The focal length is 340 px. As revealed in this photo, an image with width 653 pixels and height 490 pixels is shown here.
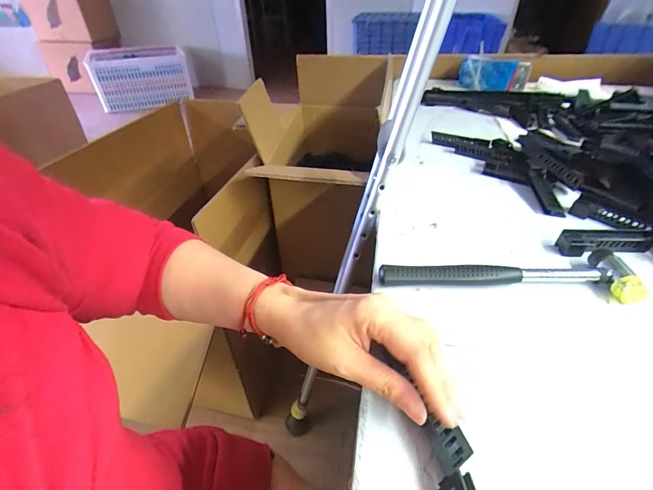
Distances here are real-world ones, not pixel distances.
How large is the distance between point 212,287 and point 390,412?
0.622 feet

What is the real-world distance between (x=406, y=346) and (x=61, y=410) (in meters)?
0.200

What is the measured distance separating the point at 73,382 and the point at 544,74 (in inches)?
44.25

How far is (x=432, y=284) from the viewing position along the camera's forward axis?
0.334m

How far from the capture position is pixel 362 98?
95.3 centimetres

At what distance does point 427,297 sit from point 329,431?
754mm

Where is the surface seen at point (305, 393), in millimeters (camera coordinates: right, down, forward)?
(-51, 362, 825)

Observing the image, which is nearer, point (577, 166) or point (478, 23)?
point (577, 166)

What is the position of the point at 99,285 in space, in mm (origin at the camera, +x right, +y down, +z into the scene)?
(-193, 35, 292)

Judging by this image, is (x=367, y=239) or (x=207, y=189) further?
(x=207, y=189)

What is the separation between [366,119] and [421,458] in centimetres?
93.7

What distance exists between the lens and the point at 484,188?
1.748 ft

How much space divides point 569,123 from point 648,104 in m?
0.123

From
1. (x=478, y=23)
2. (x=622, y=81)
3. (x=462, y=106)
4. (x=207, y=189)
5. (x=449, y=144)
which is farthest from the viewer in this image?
(x=478, y=23)

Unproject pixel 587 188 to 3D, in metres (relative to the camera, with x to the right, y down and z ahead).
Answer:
(0.349, -0.075, 0.448)

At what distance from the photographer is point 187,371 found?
23.95 inches

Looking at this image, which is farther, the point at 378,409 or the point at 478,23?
the point at 478,23

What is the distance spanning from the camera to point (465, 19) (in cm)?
223.6

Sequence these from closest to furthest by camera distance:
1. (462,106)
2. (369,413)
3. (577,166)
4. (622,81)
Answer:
(369,413) < (577,166) < (462,106) < (622,81)

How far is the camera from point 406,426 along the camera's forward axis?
0.233m

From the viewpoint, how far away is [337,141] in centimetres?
106.7

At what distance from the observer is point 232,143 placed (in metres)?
1.140

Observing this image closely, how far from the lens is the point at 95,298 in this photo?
0.293 metres
